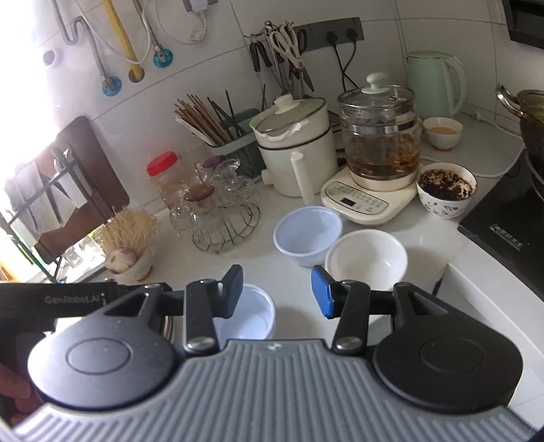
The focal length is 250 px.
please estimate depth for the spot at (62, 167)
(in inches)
Close to 16.8 in.
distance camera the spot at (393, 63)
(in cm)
It's 77.1 cm away.
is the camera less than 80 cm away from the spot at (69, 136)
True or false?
true
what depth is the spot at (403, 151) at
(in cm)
The spot at (403, 151) sits about 39.4 cm away.
